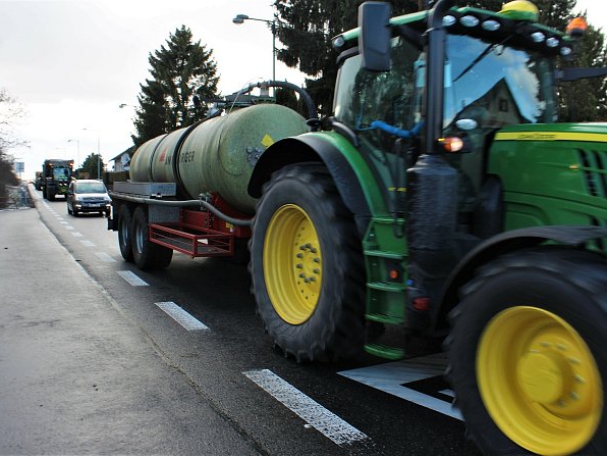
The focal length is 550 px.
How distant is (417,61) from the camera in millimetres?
3537

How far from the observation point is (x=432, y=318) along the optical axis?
308cm

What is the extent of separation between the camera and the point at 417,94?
351cm

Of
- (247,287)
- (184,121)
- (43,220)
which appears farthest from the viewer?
(184,121)

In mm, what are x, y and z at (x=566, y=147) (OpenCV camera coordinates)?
(1351, -413, 2829)

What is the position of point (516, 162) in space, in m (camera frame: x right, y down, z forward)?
(1.20, -0.37, 3.11)

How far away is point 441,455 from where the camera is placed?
9.56 ft

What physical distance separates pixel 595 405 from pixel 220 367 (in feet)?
9.35

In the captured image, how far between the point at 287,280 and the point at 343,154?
3.91ft

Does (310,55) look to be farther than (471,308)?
Yes

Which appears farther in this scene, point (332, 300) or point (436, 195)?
point (332, 300)

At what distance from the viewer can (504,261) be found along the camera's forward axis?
252 cm

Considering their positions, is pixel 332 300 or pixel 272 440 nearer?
pixel 272 440

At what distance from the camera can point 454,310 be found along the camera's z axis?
2.70 m

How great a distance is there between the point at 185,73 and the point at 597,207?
5597cm

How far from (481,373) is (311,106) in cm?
461

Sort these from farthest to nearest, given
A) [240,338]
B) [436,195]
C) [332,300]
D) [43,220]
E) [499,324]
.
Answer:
[43,220]
[240,338]
[332,300]
[436,195]
[499,324]

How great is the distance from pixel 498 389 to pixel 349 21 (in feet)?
71.4

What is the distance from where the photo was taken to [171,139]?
9.18m

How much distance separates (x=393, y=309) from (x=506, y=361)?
0.95 meters

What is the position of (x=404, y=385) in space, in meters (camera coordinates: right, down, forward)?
(0.72, 1.12, 3.92)

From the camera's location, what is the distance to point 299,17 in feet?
86.7

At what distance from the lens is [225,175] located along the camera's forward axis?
683 centimetres
